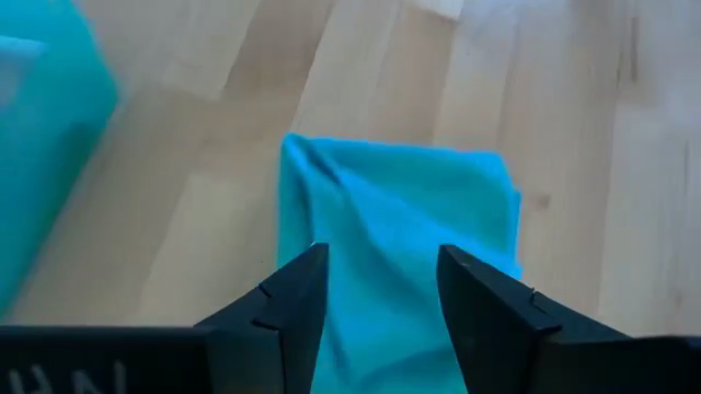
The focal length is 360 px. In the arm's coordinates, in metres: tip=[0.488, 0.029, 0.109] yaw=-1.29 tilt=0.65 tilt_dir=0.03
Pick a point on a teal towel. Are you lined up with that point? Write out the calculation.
Teal towel: at (386, 200)
Where the gripper would land if it went straight down: (340, 280)
Offset right in the image ~ 0.027 m
Offset up in the image ~ 0.047 m
Image right, in the arm's axes = (cos(yaw), sin(yaw)) = (cos(-1.29), sin(-1.29)) = (0.277, -0.961)
Image up, in the arm's axes = (-sin(yaw), cos(yaw)) = (0.961, 0.277)
Move = offset right * image right + offset up * image up = 0.027 * (0.277, -0.961) + 0.047 * (0.961, 0.277) = (0.053, -0.013) m
New position = tip + move = (0.488, 0.029) + (0.053, -0.013) = (0.541, 0.016) m
Length of the move = sqrt(0.053**2 + (-0.013)**2) = 0.055 m
Lined up (within 0.02 m)? 0.055 >= 0.02, so no
